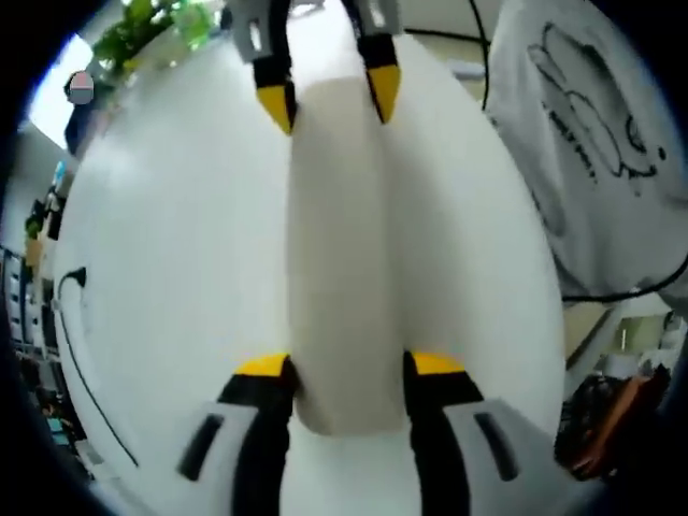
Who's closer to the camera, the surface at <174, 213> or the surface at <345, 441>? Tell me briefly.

The surface at <345, 441> is nearer the lens.

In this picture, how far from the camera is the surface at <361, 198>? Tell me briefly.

It's about 4.2 in away.

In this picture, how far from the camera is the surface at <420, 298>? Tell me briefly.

It's roughly 5.0 in from the lens.

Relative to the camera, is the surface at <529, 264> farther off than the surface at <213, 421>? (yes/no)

Yes.

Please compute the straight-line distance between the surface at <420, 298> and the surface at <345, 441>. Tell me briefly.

Roughly 4.2 in in a straight line.

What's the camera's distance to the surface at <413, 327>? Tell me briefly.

Estimated at 4.8 in.

